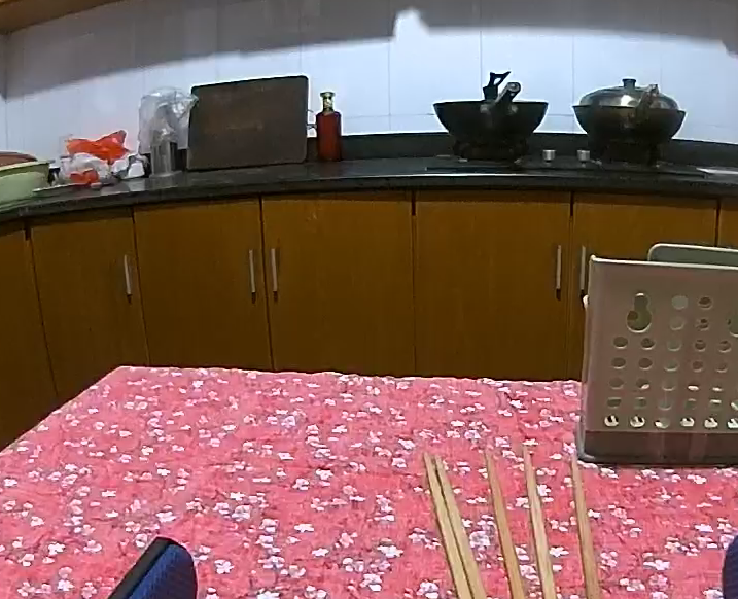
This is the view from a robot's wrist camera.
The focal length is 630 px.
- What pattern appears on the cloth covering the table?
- The cloth has a pattern of small, pale flowers.
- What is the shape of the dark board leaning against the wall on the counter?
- The board is roughly rectangular.
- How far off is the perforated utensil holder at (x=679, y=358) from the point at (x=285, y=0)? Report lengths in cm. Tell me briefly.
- Estimated: 198.3 centimeters.
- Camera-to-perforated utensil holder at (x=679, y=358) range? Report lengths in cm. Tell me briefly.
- The depth is 37.4 centimeters.
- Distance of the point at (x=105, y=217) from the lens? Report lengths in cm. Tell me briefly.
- About 163.1 centimeters.
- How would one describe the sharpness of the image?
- The image is somewhat soft, with limited fine detail.
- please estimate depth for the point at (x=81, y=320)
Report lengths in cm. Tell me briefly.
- Its depth is about 172.0 centimeters.
